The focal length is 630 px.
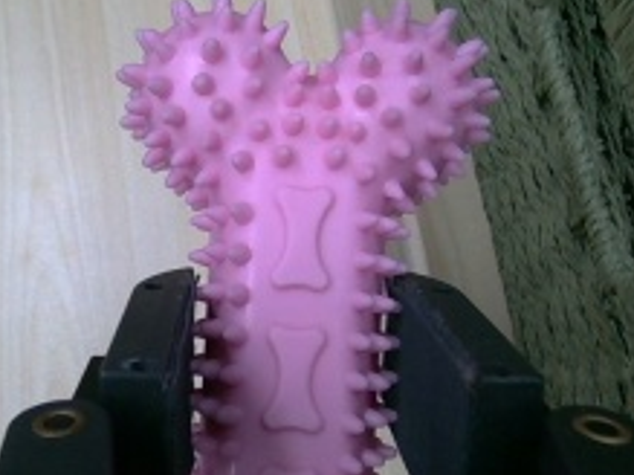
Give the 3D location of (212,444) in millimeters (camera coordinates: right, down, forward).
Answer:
(-14, 27, 79)

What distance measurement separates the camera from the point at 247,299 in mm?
81

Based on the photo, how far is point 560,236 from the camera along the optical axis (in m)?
0.204

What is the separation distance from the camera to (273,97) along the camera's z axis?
0.085 metres

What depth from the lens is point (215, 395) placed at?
8.0cm

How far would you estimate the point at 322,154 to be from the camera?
0.084m

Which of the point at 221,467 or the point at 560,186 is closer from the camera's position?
the point at 221,467

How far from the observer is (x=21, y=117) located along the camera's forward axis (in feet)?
0.854

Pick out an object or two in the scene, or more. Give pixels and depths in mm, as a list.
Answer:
- pink toy bone (296, 317): 81 mm

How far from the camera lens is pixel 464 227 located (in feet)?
0.828

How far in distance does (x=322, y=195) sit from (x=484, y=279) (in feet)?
0.579

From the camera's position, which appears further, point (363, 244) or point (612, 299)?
point (612, 299)

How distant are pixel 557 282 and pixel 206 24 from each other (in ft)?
0.518

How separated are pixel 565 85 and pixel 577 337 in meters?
0.074

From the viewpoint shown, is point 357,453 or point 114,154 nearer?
point 357,453

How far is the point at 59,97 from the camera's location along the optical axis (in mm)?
263

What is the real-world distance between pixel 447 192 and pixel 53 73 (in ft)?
0.571

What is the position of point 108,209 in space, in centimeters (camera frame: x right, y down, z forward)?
(-8.6, -1.1, 25.0)
